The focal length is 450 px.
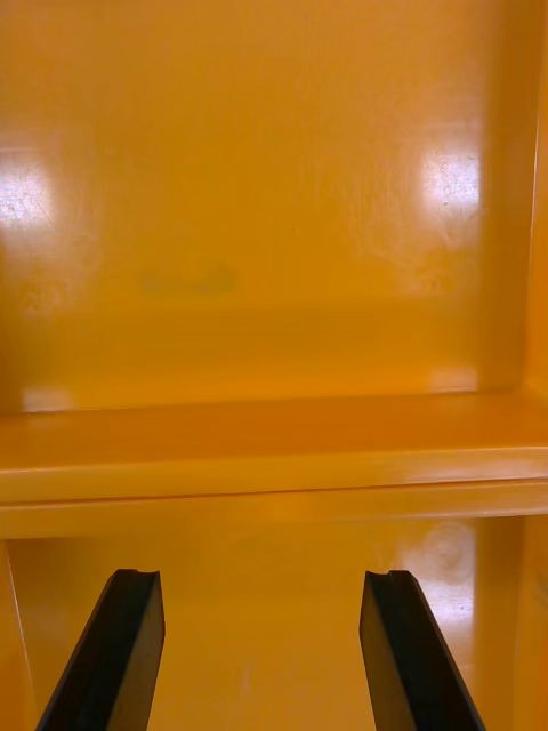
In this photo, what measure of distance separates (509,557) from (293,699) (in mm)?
161

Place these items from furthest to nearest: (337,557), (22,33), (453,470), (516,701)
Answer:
(516,701), (337,557), (22,33), (453,470)

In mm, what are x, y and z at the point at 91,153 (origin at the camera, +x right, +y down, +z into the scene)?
(-84, -103, 219)

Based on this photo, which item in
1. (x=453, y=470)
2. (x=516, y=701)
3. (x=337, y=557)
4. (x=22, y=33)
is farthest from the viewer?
(x=516, y=701)

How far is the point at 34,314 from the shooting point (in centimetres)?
23.5

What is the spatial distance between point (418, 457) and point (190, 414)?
11.4cm

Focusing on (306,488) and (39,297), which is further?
(39,297)

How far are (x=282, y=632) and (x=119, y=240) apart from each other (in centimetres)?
24.5

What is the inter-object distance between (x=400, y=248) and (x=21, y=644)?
321 millimetres

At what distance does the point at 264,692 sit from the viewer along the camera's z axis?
0.281m

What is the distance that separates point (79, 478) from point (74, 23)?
0.207 m

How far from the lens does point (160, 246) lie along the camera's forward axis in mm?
227

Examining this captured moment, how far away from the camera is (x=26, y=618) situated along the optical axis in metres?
0.271

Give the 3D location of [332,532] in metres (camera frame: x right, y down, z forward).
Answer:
(0.040, 0.097, 0.260)

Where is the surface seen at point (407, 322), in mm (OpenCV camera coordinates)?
(75, -22, 236)

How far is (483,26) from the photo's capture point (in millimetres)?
209

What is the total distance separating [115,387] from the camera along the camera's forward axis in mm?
243

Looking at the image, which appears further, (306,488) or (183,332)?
(183,332)

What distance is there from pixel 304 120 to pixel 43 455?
19.6 centimetres

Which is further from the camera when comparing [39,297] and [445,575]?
[445,575]

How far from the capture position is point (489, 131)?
0.218 m

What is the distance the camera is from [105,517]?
0.618 ft

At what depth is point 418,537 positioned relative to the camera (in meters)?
0.261
